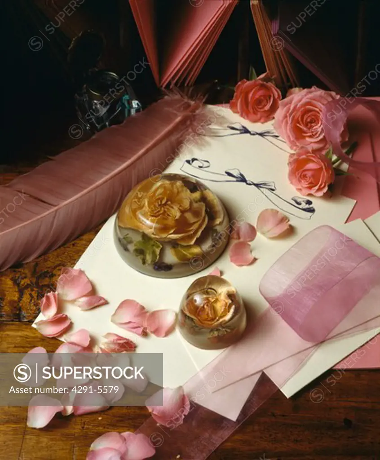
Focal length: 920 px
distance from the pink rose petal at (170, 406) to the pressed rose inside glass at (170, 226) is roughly twelve centimetres
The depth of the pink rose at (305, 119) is sixty-nine centimetres.
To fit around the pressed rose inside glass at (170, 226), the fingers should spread eight centimetres.
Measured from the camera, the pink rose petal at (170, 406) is fifty-nine centimetres away.
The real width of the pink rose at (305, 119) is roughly five centimetres.
